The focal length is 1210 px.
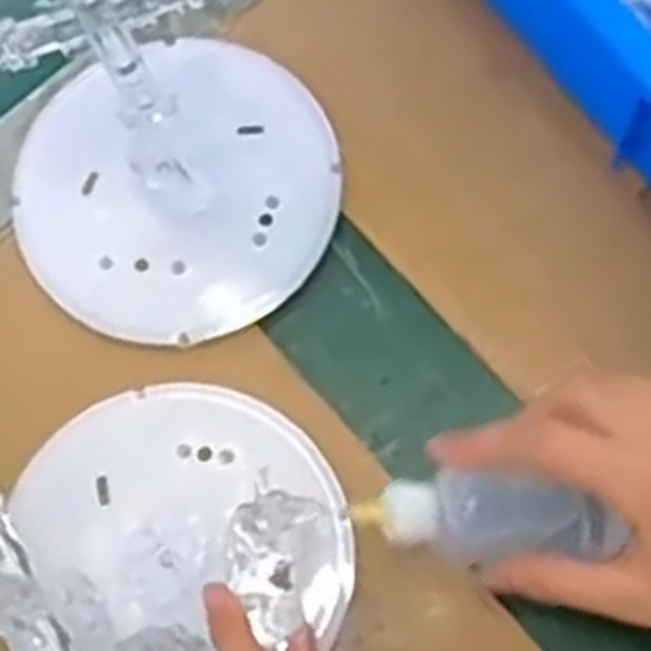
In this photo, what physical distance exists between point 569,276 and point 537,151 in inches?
2.13

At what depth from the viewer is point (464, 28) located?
509mm

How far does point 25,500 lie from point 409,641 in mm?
152

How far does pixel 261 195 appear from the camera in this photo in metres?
0.490

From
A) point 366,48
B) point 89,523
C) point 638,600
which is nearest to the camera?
point 638,600

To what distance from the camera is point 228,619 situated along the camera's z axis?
16.89 inches

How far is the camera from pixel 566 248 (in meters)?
0.484

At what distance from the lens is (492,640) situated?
44.5 centimetres

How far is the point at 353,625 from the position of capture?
45.3 cm

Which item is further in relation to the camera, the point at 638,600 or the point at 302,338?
the point at 302,338

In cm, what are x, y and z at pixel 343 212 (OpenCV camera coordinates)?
(0.7, -4.6, 49.2)

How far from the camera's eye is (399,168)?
49.4 centimetres

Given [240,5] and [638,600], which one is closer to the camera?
[638,600]

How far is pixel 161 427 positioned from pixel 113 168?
10.8 cm

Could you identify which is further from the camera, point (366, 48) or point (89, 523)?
point (366, 48)

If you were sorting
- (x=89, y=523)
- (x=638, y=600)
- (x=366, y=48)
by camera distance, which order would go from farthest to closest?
(x=366, y=48)
(x=89, y=523)
(x=638, y=600)

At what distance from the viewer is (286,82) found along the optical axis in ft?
1.650

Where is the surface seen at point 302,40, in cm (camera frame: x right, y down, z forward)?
(-0.9, -12.0, 51.2)

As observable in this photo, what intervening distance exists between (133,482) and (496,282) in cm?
16.2

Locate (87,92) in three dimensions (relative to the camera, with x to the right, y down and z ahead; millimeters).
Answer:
(-96, -94, 500)

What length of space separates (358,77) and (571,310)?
0.132 meters

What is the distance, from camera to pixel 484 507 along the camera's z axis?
407 millimetres
